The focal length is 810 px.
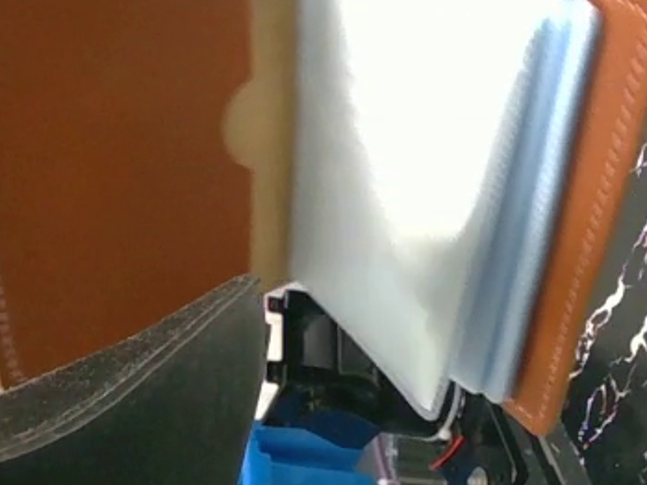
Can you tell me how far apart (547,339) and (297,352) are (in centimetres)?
35.7

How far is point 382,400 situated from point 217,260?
13.96 inches

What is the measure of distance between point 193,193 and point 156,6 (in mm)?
41

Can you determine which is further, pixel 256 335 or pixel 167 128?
pixel 167 128

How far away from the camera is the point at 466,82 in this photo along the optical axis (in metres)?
0.139

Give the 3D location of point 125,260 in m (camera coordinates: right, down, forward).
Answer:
(-0.040, 0.003, 0.179)

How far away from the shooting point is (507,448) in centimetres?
50.6

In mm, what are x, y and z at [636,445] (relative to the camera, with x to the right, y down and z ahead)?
(162, 106, 402)

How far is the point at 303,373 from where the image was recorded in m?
0.497

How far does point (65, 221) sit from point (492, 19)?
0.093 meters

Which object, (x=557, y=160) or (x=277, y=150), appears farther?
(x=277, y=150)

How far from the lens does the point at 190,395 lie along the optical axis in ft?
0.368

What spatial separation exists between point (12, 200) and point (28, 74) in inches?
0.97

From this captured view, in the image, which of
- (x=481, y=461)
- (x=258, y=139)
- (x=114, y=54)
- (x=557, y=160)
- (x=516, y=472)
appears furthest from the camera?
(x=481, y=461)

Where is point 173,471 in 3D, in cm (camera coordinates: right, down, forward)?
(-1.8, 2.8, 10.7)

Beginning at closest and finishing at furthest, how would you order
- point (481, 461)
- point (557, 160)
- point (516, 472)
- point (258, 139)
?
point (557, 160) < point (258, 139) < point (516, 472) < point (481, 461)

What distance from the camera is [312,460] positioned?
2.193 feet

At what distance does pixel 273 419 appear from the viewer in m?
0.520

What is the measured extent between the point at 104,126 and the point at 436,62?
0.066 m

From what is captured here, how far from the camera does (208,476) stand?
0.121 meters

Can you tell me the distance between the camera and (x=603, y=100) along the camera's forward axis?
0.122 metres

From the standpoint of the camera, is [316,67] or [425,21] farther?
[316,67]

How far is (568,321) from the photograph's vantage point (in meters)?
0.148
